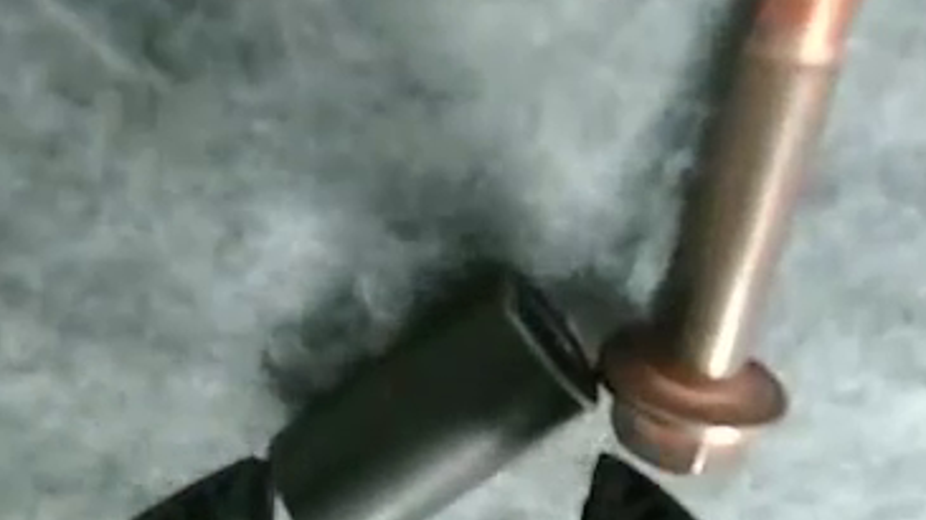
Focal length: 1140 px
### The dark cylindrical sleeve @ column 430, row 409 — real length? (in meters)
0.038 meters.

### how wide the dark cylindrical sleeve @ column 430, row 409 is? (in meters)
0.017 meters.

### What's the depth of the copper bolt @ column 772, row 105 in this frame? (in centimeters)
11.0 centimeters.

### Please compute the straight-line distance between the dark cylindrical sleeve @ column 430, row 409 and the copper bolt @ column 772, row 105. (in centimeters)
4.6 centimeters.

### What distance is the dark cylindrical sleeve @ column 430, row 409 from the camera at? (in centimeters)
12.3 centimeters.

